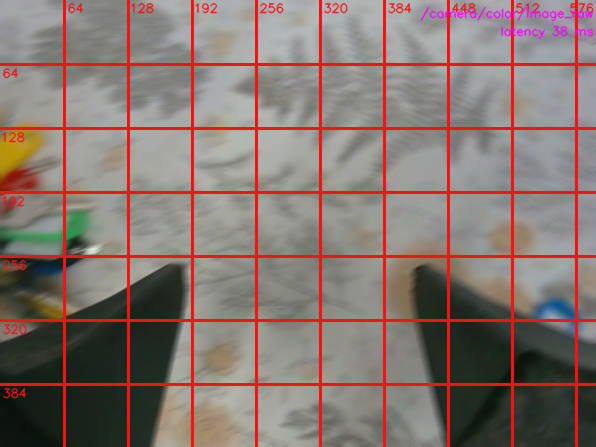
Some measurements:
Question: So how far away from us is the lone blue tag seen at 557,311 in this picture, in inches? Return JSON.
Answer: {"value_in": 9.1}

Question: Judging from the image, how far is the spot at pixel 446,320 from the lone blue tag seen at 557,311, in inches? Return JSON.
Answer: {"value_in": 6.0}

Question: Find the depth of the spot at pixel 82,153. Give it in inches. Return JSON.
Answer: {"value_in": 10.5}

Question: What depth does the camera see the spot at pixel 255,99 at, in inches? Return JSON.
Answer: {"value_in": 10.5}

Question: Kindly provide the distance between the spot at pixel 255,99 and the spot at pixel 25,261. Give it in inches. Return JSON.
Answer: {"value_in": 6.4}

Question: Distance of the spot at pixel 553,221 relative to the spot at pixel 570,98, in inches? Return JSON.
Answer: {"value_in": 3.0}

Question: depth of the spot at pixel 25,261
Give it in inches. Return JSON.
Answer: {"value_in": 9.8}

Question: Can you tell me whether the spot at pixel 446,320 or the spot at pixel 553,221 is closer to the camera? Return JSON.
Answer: {"value": "spot at pixel 446,320"}

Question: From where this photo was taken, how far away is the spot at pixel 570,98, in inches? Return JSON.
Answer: {"value_in": 10.1}

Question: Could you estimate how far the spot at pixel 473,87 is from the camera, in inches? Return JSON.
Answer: {"value_in": 10.3}

